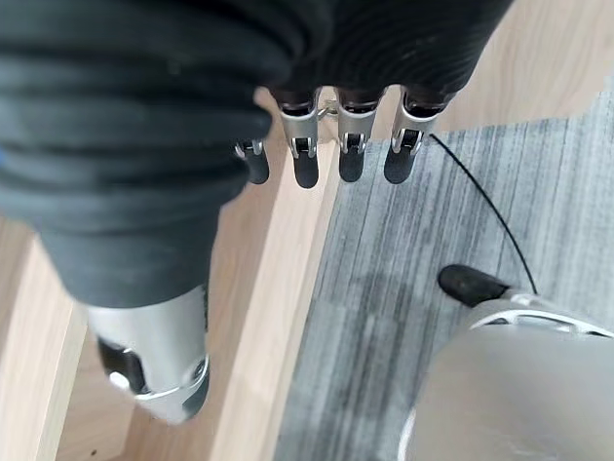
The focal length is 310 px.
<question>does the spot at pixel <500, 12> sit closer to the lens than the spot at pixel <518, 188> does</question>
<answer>yes</answer>
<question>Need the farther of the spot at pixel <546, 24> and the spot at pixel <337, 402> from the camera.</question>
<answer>The more distant is the spot at pixel <337, 402>.</answer>
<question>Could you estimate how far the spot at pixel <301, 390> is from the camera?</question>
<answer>Around 63.9 cm.</answer>
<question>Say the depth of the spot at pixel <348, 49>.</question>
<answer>6.8 cm or so.</answer>
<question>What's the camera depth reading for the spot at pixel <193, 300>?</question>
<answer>Approximately 6.8 cm.</answer>
